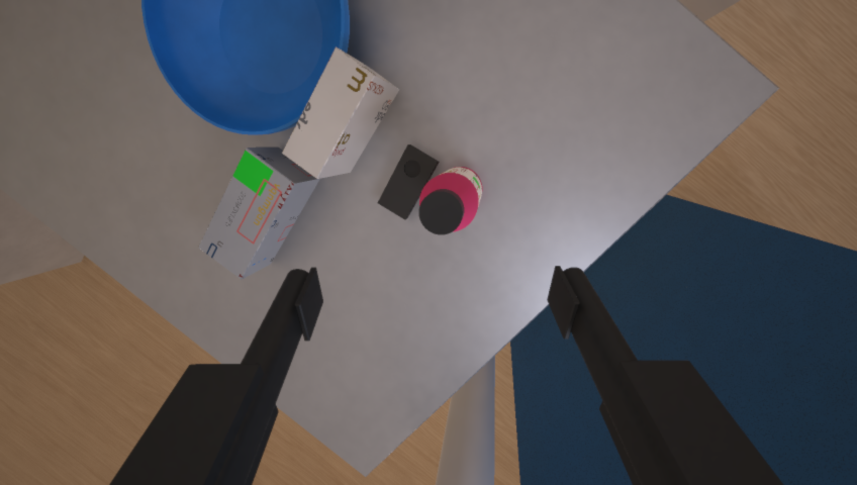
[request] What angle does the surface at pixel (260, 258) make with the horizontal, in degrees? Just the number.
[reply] 90
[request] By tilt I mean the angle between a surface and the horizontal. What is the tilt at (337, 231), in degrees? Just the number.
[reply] 0
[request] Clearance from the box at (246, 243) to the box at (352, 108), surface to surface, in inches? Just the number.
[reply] 1.0
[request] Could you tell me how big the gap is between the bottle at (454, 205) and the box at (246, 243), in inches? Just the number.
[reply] 5.2
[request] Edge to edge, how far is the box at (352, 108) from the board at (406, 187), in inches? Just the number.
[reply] 1.5
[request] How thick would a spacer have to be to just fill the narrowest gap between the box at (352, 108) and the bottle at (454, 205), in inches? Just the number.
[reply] 3.3
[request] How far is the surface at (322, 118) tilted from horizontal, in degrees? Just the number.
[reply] 0
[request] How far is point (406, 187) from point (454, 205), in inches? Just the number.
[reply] 5.4
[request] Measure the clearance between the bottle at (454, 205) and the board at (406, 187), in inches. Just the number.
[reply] 0.4
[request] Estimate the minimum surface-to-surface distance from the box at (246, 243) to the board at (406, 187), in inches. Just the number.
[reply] 2.8
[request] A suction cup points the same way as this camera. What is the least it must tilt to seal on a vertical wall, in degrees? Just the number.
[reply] 71
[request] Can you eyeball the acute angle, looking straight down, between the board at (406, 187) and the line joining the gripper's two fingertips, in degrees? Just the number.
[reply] 60
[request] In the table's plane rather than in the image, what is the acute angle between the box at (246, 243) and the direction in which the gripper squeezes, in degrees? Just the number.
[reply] 54
